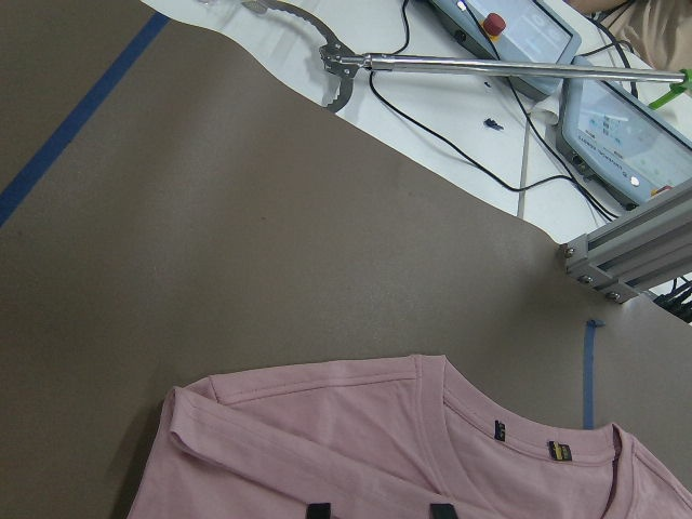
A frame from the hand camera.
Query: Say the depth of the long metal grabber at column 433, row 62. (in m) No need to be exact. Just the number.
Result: 0.60
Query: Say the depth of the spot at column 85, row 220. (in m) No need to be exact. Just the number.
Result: 0.27
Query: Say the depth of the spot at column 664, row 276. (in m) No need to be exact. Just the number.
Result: 0.40
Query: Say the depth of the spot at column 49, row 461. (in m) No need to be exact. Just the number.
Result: 0.22
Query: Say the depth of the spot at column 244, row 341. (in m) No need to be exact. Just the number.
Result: 0.28
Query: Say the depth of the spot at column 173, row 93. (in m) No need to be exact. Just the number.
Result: 0.33
